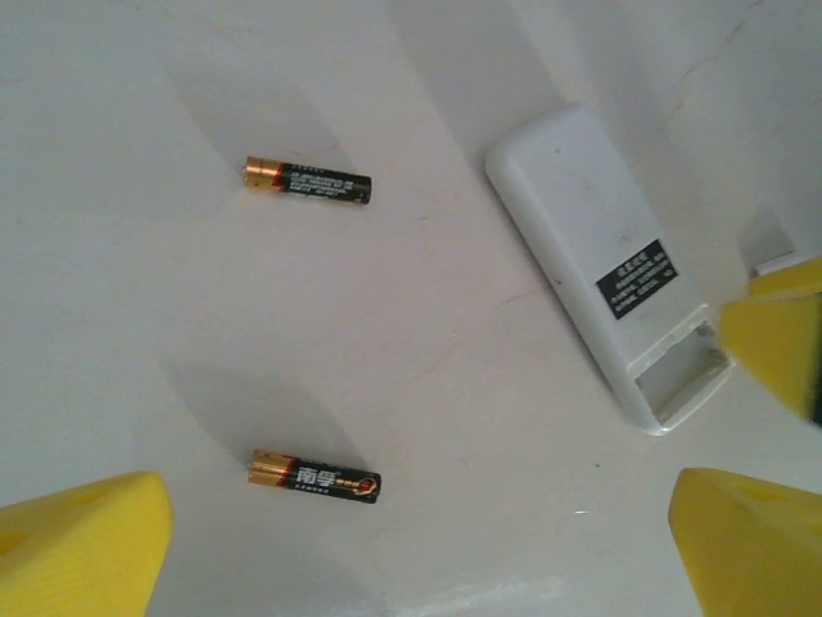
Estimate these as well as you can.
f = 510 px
Please estimate how far the remote control at x=604, y=257 lies ahead of the gripper tips along its pointing axis. (in centimeters) Estimated 11.2 centimetres.
The remote control at x=604, y=257, relative to the gripper: left side or right side? That's right.
As viewed from the wrist camera, by how much is the remote control at x=604, y=257 above or below the gripper's line? (in centimeters) Target offset 0.6 centimetres up.
